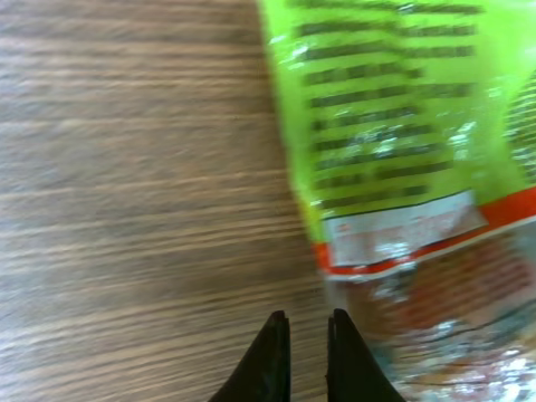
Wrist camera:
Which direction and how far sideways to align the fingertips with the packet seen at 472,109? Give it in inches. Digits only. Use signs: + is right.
+1.8

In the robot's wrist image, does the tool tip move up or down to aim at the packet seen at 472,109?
up

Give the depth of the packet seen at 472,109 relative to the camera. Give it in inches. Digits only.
3.9

